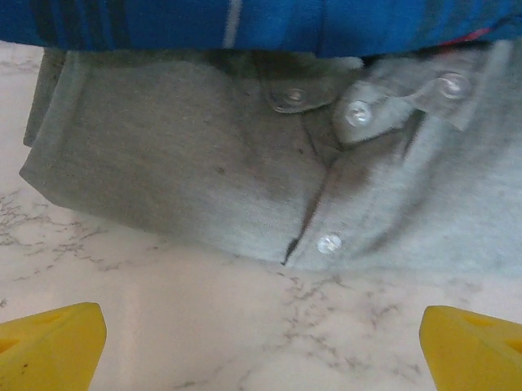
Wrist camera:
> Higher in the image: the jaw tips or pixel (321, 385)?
the jaw tips
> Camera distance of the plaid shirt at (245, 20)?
113mm
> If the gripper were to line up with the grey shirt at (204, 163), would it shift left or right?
left
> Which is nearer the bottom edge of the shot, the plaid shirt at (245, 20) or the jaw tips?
the jaw tips
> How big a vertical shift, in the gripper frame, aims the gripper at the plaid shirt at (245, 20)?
82mm up
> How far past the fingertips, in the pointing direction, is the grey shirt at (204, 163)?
71mm
